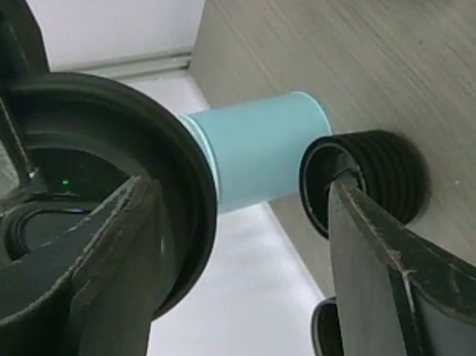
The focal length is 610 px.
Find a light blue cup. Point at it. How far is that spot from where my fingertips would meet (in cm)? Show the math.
Where the fingertips would meet: pixel (244, 197), depth ≈ 14.9 cm
Light blue cup: pixel (254, 143), depth ≈ 57.6 cm
Ahead = object depth − fingertip depth = 57.6 − 14.9 = 42.7 cm
Right of the fingertips ≈ 0.0 cm
Down from the fingertips ≈ 0.1 cm
Straight-line distance = √(ahead² + right² + down²) = √(42.7² + 0.0² + 0.1²) = 42.7 cm
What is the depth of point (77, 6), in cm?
77.7
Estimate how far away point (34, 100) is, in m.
0.169
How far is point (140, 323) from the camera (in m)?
0.121
